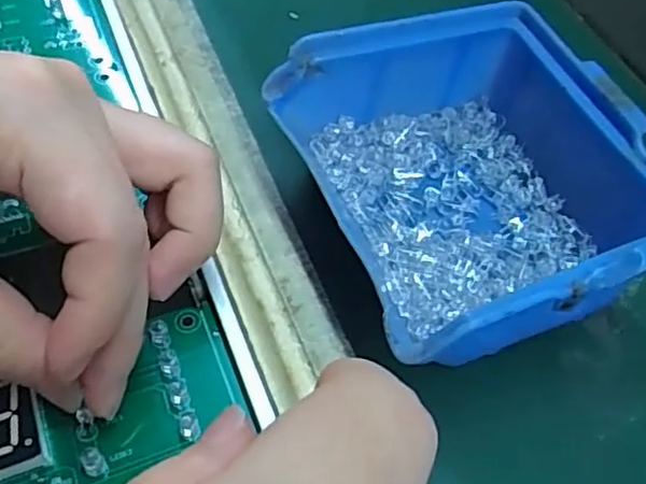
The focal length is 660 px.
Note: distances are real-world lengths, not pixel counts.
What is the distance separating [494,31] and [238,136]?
94mm

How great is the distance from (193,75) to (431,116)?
0.295 feet

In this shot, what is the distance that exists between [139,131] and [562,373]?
0.14 meters

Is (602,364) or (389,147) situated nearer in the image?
(602,364)

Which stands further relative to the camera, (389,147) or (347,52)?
(389,147)

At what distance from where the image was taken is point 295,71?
19.8 cm

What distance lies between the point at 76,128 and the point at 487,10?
0.14 meters

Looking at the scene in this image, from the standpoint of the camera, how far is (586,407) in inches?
7.59

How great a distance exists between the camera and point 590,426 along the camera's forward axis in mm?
189

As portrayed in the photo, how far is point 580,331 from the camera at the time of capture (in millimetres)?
204

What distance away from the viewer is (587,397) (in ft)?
0.64

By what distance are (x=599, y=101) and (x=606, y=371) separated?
0.08 m

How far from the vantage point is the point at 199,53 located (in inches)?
10.12

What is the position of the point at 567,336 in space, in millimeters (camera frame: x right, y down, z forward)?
(75, 29, 202)

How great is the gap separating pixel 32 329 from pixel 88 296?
0.093ft

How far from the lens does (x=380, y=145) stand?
22.4 centimetres

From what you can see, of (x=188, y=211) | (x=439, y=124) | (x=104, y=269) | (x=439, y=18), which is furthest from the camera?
(x=439, y=124)

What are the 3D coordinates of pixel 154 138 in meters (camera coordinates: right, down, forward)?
(-0.047, -0.029, 0.184)

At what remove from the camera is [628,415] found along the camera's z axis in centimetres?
19.1

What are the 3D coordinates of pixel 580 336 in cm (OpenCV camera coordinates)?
(7.9, 2.9, 20.3)

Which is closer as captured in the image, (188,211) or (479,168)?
(188,211)

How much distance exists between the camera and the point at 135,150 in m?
0.18

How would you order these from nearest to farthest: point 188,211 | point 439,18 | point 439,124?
1. point 188,211
2. point 439,18
3. point 439,124
